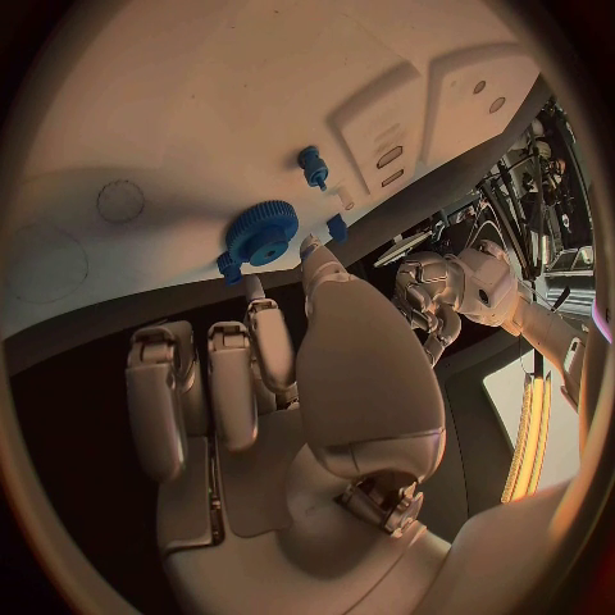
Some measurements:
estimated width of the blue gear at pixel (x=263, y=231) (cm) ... 5.6
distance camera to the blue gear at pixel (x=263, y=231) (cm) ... 12.0
